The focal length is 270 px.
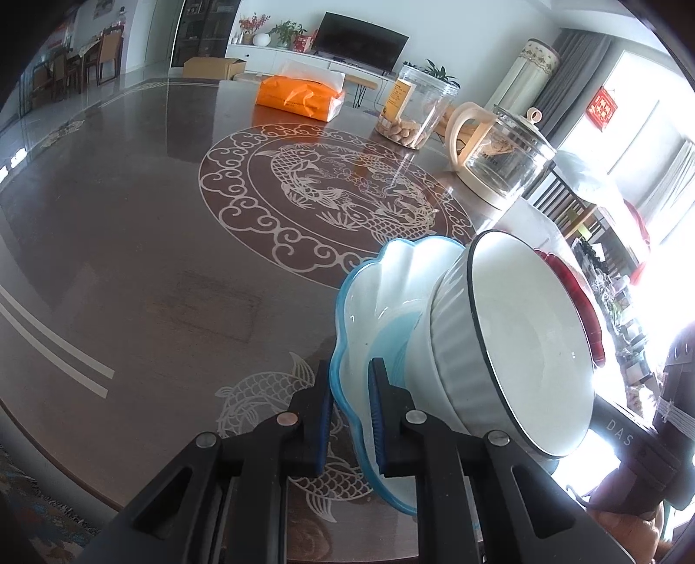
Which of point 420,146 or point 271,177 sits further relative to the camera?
point 420,146

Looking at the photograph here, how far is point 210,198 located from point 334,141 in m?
0.23

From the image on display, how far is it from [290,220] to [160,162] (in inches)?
7.07

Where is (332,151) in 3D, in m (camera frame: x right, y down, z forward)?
(-0.027, -0.202, 0.327)

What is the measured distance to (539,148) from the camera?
0.33m

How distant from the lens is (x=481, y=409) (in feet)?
0.25

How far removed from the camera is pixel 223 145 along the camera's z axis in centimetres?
25.9

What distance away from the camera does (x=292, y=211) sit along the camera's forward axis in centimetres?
23.1

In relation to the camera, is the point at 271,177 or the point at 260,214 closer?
the point at 260,214

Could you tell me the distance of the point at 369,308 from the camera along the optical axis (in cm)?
13.4

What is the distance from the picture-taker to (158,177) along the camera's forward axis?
0.654 ft

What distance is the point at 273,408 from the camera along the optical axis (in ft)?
0.45

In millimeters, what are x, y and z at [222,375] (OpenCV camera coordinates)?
(-74, 45, 137)

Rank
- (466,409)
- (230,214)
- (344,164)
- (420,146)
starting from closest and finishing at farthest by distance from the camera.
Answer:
(466,409), (230,214), (344,164), (420,146)

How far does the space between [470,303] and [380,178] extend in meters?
0.29

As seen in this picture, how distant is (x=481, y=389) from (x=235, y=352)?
0.435 feet

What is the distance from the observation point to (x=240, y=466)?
6.2cm
